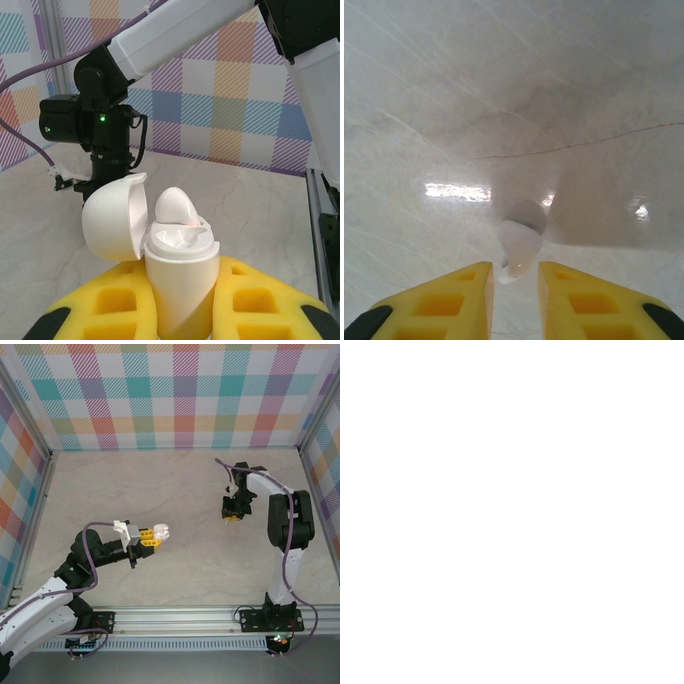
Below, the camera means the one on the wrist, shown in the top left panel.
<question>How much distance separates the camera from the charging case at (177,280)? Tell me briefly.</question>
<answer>In this image, the depth of the charging case at (177,280) is roughly 6.7cm.</answer>
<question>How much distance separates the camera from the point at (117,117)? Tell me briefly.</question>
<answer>In this image, the depth of the point at (117,117) is roughly 39.1cm.</answer>
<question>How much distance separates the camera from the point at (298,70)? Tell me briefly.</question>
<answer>In this image, the depth of the point at (298,70) is roughly 30.5cm.</answer>
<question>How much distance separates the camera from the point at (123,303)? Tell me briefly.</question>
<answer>In this image, the depth of the point at (123,303) is roughly 7.0cm.</answer>
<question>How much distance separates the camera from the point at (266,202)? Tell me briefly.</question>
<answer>In this image, the depth of the point at (266,202) is roughly 57.6cm.</answer>
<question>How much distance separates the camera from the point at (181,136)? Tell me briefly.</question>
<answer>In this image, the depth of the point at (181,136) is roughly 81.4cm.</answer>
